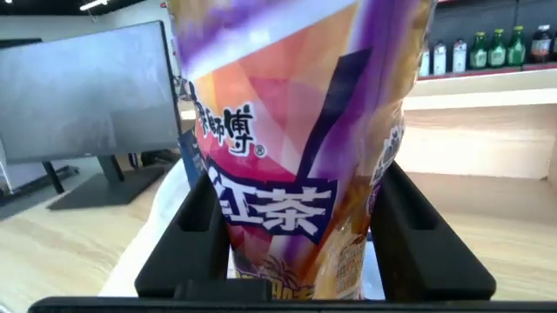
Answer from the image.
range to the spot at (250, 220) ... 8.0 cm
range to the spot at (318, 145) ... 6.6 cm
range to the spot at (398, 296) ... 8.0 cm
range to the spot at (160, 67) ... 64.9 cm
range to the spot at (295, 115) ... 6.2 cm
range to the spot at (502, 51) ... 138.7 cm
